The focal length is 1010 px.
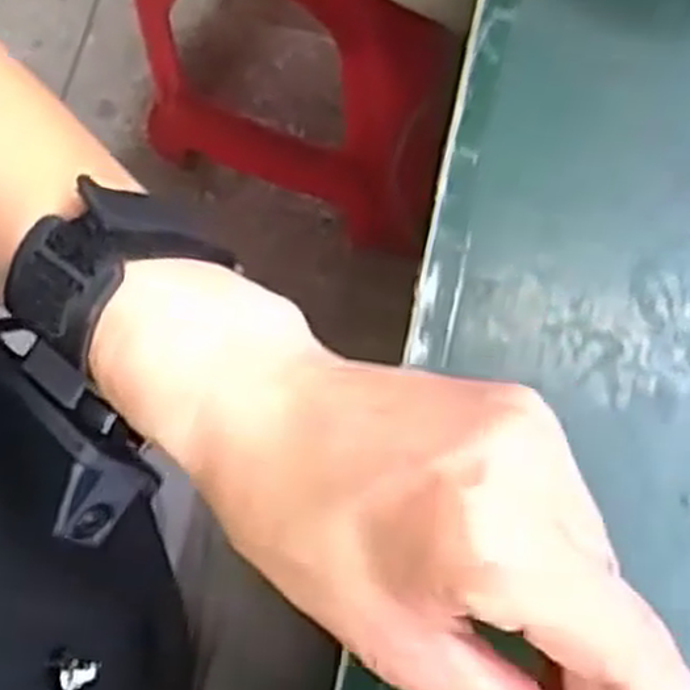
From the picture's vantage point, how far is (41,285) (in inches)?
10.75

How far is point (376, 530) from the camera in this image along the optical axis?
0.223m

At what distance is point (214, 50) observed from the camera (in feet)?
3.993

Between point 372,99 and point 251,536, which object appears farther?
point 372,99

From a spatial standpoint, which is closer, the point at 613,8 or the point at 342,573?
the point at 342,573

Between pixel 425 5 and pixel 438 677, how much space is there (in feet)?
1.857

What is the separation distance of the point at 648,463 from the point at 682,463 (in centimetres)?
1.0

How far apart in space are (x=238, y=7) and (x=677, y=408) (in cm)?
99.9

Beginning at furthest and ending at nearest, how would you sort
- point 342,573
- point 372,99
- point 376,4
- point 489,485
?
point 372,99, point 376,4, point 342,573, point 489,485

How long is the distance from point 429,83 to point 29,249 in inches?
24.15

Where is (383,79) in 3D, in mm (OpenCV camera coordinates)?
(33, -228, 852)

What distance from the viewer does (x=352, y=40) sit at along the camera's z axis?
0.832m

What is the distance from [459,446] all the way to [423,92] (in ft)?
2.207

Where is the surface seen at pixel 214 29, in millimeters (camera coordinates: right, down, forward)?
(-159, -385, 1208)

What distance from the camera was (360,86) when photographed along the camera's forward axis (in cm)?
86.8

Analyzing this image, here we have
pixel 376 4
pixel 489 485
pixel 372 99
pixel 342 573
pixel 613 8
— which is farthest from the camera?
pixel 372 99

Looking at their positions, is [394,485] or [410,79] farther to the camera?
[410,79]

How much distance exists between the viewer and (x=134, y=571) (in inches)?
15.26

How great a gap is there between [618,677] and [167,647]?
0.790 ft

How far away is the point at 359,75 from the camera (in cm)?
86.1

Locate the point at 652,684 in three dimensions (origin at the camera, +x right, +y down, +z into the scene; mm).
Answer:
(64, 70, 215)

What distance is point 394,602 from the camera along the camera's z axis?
229 millimetres

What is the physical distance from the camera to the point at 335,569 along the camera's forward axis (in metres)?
0.232
